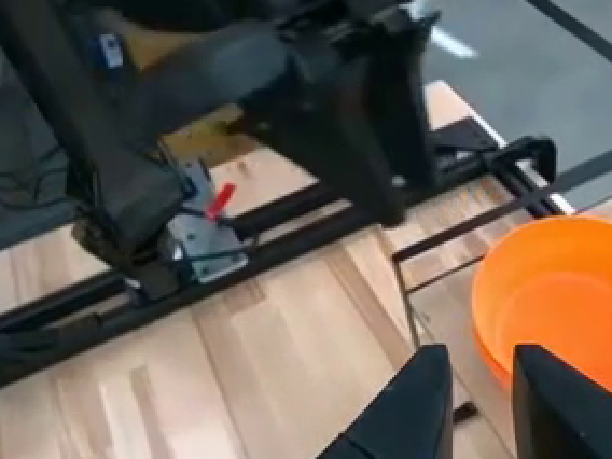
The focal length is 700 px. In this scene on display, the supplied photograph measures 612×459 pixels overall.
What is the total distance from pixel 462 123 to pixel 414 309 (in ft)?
1.301

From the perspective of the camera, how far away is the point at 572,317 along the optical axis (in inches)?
16.14

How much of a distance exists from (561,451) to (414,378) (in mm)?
22

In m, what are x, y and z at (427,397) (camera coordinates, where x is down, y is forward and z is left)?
(0.020, 0.083, -0.015)

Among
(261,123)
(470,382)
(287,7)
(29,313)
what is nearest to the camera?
(287,7)

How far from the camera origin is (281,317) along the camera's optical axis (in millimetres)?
687

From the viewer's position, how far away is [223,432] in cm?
61.2

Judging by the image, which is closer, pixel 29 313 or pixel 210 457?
pixel 210 457

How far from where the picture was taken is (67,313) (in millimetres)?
734

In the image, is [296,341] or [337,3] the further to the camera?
[296,341]

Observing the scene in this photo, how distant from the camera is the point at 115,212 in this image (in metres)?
0.593

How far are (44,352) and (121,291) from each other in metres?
0.091

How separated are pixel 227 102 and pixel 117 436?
48.7 centimetres

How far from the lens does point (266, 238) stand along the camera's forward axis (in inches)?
29.71

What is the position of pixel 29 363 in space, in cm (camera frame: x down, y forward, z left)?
(12.4, 69.2, 25.0)

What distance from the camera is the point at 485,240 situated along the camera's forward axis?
69.8 cm

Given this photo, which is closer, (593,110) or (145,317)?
(145,317)

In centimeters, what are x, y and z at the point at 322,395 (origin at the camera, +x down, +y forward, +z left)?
(14.5, 61.5, -1.6)

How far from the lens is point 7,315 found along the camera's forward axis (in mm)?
736

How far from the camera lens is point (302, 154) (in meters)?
0.288

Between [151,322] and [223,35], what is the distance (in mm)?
535

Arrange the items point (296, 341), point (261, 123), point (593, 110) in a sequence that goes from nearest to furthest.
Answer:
1. point (261, 123)
2. point (296, 341)
3. point (593, 110)

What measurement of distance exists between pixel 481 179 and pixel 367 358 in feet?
0.844
